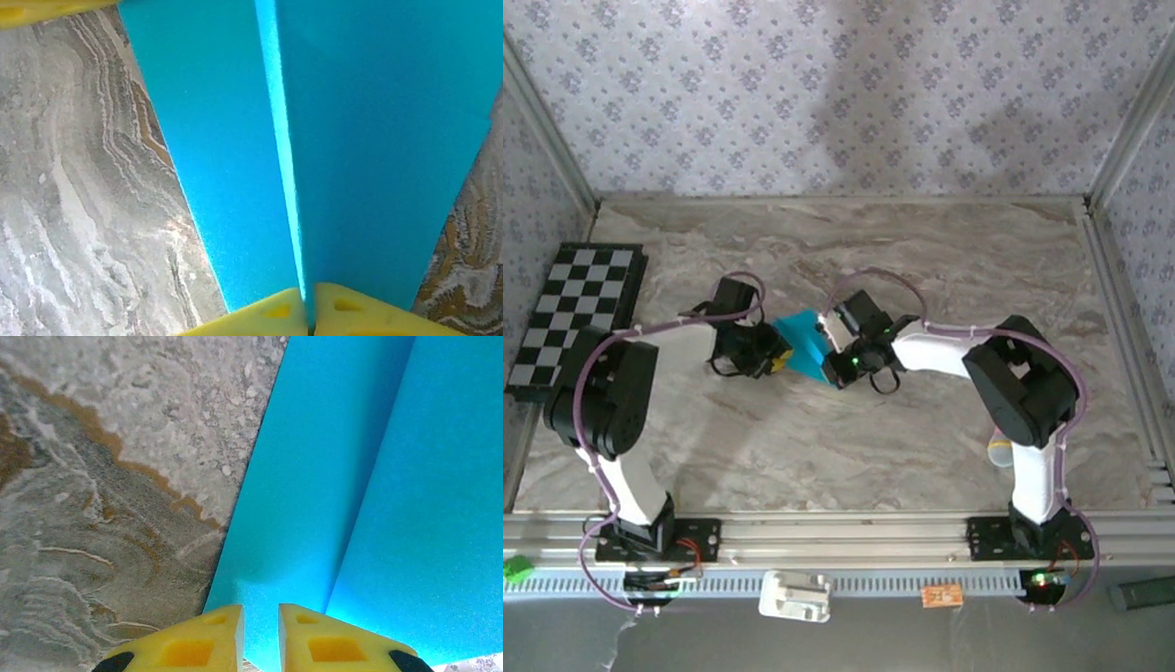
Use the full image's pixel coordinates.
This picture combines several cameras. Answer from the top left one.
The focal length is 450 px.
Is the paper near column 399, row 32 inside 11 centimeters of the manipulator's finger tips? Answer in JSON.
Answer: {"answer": true}
